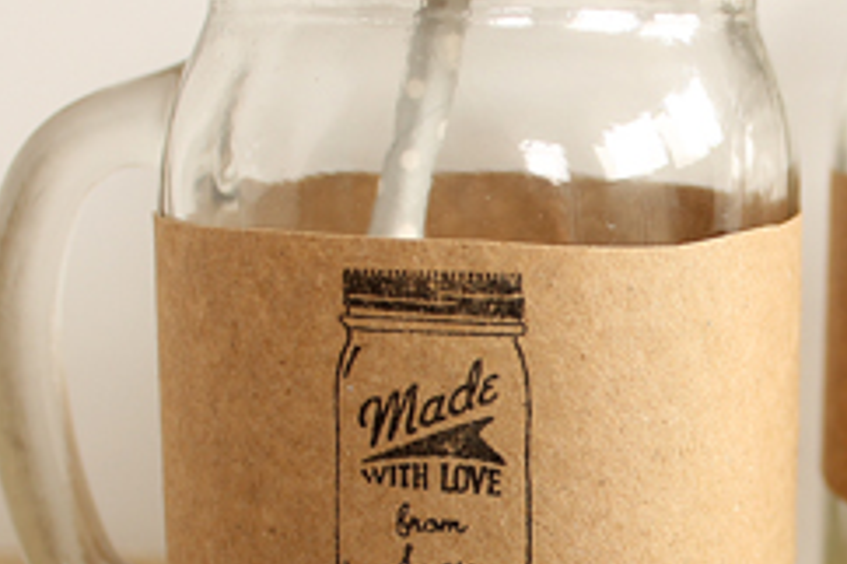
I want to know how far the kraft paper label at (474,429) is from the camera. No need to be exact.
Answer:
13 inches
